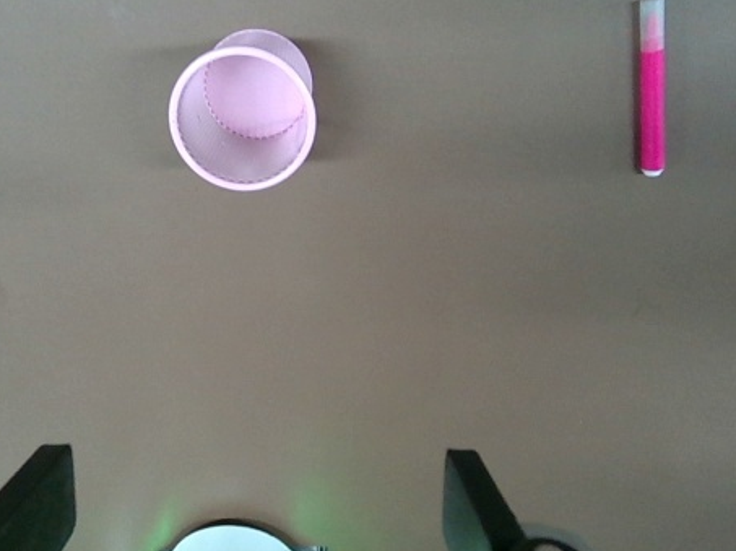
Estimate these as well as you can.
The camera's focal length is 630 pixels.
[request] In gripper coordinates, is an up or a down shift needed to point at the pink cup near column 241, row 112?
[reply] The gripper should go up.
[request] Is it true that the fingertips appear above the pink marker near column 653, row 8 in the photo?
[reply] No.
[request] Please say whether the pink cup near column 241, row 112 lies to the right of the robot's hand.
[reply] no
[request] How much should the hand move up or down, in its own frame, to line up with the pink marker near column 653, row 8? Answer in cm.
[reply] It's 20.6 centimetres up.
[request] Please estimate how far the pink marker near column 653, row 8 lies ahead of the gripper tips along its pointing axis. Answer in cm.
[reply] About 28.9 centimetres, forward only.
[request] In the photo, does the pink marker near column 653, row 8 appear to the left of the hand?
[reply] no
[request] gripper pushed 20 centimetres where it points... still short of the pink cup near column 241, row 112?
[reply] yes
